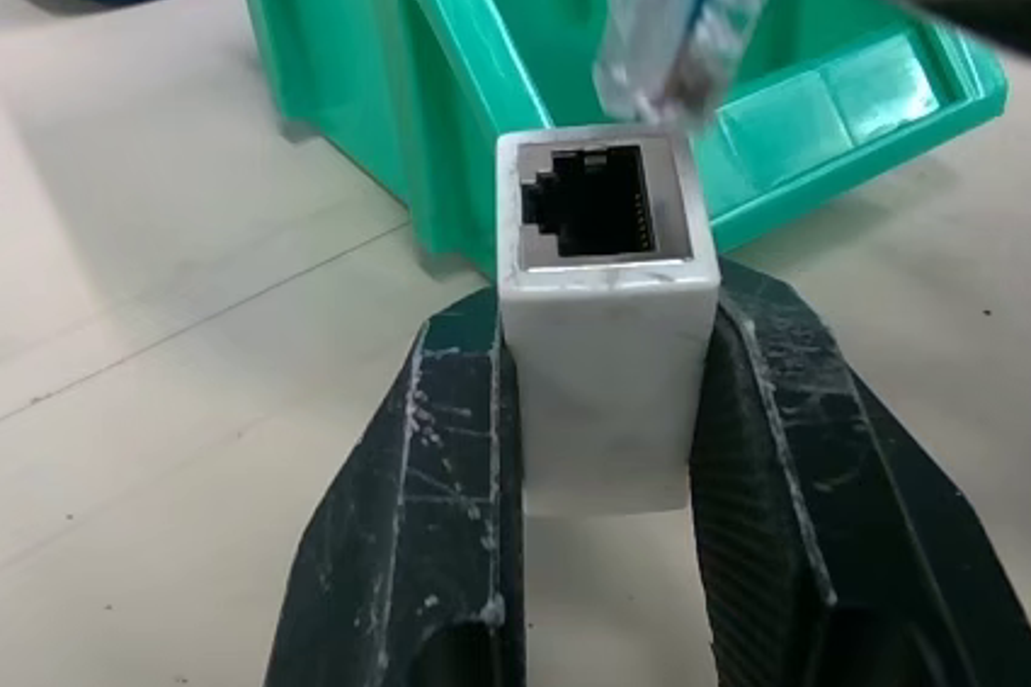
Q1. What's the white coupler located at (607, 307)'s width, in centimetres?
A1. My estimate is 1.7 centimetres.

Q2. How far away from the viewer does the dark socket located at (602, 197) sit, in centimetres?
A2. Roughly 8.7 centimetres.

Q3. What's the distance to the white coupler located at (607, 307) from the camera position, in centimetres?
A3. The depth is 7.7 centimetres.

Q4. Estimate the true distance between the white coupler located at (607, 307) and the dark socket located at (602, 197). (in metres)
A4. Straight line: 0.014 metres.

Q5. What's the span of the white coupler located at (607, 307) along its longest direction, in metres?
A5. 0.037 metres or so.

